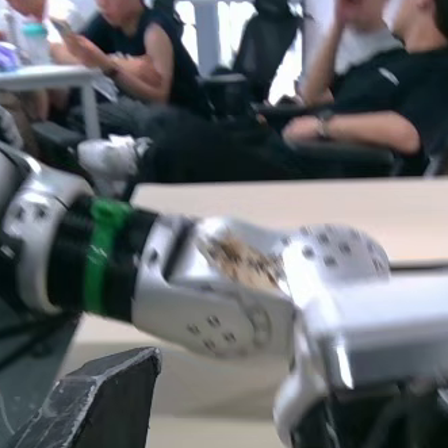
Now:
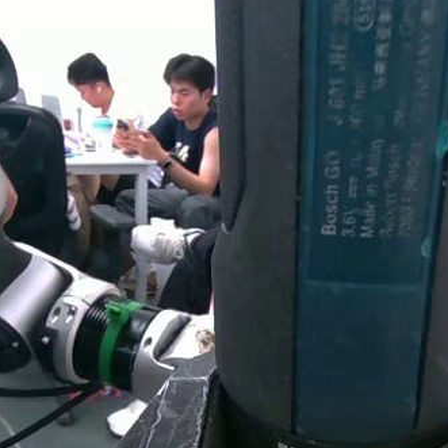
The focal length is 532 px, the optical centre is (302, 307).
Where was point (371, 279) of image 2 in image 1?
moved
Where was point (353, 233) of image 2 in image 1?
moved
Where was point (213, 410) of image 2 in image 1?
on the gripper
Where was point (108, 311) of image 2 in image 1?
moved
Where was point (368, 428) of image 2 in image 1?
moved
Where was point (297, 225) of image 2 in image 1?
moved
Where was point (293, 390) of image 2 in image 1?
moved
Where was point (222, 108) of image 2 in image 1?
on the gripper
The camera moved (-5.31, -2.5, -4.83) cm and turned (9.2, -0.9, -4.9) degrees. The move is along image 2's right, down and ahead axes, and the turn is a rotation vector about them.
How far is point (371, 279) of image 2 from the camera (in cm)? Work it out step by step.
In image 1: it moved, so can't triangulate
Estimated depth ~ 6.2 cm
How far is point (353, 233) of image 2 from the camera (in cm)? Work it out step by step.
In image 1: it moved, so can't triangulate
Estimated depth ~ 6.0 cm
